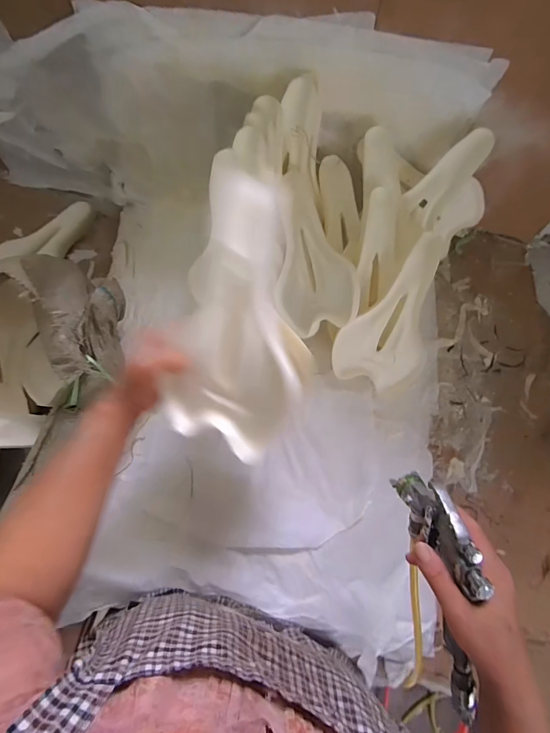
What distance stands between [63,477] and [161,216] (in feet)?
1.872

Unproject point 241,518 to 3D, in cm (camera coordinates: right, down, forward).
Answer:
(-5.5, 24.6, 59.0)

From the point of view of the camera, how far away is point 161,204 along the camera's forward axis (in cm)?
73.5

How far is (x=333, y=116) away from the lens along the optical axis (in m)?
0.585

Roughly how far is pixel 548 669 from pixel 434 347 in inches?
20.23

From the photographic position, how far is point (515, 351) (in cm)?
67.1

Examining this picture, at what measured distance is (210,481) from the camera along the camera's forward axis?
0.608m

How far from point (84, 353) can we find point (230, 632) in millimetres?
465

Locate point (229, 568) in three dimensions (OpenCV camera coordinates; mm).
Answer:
(-70, 313, 563)

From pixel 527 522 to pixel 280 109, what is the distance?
2.470 feet

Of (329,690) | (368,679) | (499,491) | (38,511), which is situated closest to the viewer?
(329,690)

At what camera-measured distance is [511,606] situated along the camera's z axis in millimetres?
303

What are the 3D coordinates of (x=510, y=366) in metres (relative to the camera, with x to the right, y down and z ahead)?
(0.428, 0.000, 0.663)

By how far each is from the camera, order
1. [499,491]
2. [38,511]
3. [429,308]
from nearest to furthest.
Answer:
[38,511], [499,491], [429,308]

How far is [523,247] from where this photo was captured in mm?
740

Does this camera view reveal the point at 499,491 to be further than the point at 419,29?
Yes

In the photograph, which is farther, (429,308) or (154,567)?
(429,308)

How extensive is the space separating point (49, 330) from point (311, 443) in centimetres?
43.5

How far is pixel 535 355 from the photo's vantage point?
26.59 inches

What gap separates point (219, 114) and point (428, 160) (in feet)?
1.198

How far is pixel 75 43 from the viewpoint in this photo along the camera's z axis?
1.840 feet

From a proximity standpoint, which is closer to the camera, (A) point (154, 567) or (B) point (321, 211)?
(A) point (154, 567)

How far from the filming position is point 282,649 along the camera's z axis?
11.57 inches
